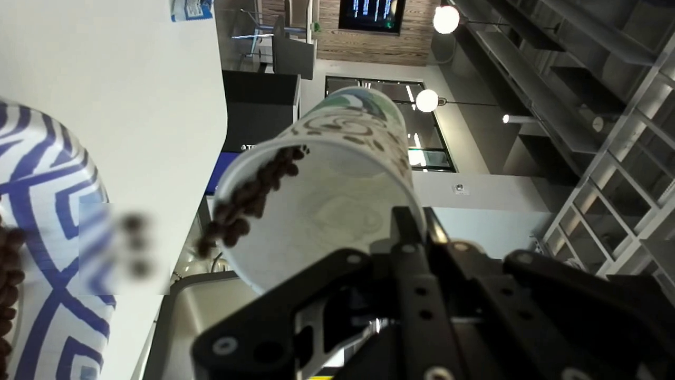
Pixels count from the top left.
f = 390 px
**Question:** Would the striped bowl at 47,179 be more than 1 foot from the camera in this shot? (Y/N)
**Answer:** N

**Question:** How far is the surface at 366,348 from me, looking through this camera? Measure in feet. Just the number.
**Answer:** 0.3

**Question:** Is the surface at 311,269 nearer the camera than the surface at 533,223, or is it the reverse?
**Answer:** surface at 311,269

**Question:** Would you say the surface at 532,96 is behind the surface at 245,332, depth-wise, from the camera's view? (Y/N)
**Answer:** Y

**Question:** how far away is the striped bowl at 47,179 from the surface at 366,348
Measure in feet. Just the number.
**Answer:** 0.5

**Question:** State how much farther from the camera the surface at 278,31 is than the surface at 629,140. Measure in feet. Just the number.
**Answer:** 3.4

